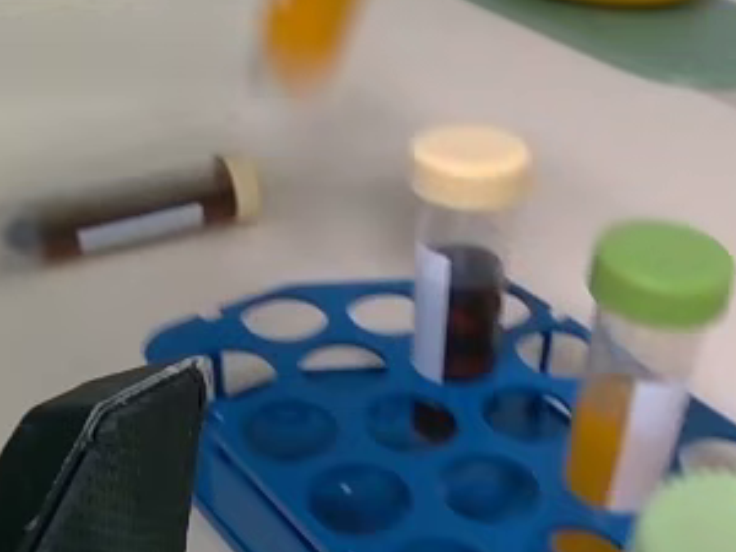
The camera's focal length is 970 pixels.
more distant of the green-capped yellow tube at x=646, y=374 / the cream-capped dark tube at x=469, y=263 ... cream-capped dark tube
